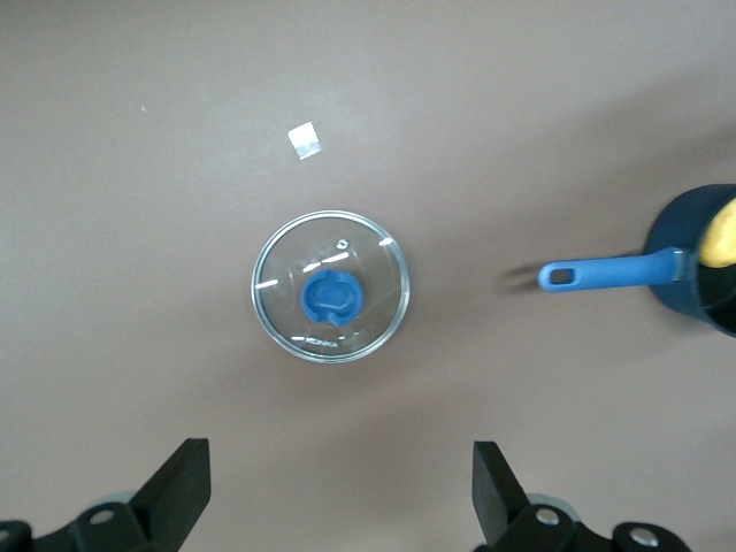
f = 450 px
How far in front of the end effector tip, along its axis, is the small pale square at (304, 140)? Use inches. 12.4
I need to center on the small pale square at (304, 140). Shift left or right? left
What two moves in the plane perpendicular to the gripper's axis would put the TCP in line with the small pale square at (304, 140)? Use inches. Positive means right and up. [-2.4, 7.1]
